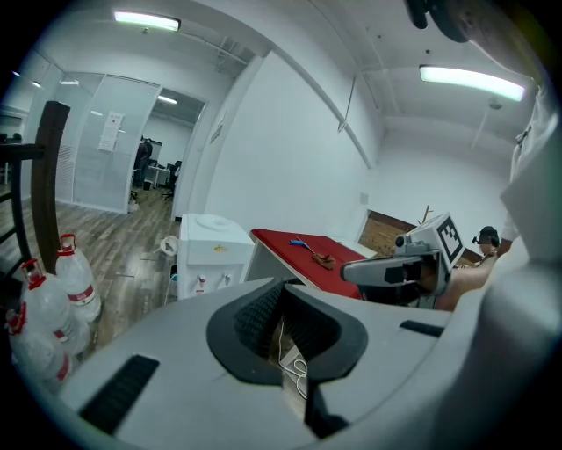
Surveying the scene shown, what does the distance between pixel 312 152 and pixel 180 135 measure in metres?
4.622

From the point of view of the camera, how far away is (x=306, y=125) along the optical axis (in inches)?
39.73

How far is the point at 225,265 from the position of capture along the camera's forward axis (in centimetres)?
52.4

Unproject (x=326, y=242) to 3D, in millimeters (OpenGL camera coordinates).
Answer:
(515, -218, -1470)

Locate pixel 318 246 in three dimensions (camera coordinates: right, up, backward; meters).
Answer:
(0.341, -0.216, -1.188)

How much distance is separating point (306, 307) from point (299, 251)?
2.781ft

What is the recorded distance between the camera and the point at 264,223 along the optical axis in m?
1.108

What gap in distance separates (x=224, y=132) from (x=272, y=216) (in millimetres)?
753

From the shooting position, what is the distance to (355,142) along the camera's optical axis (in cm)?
153.1

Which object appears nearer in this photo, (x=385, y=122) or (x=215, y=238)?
(x=215, y=238)

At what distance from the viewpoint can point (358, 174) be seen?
1865 millimetres

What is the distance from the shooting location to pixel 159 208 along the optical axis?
8.022ft

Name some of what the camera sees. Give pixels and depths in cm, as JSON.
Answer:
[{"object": "dispenser", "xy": [208, 257], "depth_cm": 44.7}]

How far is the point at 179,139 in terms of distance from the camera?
10.554ft

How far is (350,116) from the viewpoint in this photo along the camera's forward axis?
1.234 m

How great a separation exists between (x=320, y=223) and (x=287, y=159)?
89.3 centimetres

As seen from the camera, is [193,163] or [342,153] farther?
[193,163]

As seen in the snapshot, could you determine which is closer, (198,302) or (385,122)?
(198,302)
